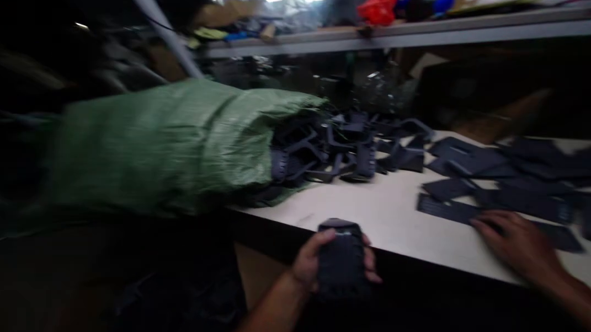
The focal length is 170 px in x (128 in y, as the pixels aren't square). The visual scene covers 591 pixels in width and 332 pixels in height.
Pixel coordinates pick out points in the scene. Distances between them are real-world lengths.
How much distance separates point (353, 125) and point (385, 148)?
0.167m

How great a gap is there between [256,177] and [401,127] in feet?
1.925

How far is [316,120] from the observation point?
0.571m

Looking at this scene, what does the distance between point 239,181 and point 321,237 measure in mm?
235

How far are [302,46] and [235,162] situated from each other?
444 mm

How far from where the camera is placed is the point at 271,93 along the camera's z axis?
1.629 ft

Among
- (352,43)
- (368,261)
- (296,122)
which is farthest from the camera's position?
(296,122)

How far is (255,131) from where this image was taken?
1.464 feet

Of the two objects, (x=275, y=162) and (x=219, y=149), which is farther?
(x=275, y=162)

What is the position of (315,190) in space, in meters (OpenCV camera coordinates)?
(0.062, 0.095, 0.541)

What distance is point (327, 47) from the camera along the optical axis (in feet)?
1.330

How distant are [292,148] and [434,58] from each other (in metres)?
1.448

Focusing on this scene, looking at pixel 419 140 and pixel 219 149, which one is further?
pixel 419 140

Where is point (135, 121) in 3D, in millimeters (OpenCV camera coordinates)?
(-447, -168, 530)

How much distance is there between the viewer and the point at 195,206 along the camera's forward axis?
46.3 cm

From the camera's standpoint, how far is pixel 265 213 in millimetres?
520

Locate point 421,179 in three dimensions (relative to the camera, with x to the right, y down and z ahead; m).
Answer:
(0.373, 0.054, 0.490)

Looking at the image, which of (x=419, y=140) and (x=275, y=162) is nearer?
(x=275, y=162)

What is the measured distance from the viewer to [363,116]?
603 mm

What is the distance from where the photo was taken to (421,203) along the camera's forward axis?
1.459 feet

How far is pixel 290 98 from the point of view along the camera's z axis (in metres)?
0.436

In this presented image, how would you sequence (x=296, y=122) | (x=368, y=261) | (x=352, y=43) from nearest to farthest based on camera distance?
1. (x=368, y=261)
2. (x=352, y=43)
3. (x=296, y=122)

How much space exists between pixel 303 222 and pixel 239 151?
0.283 meters
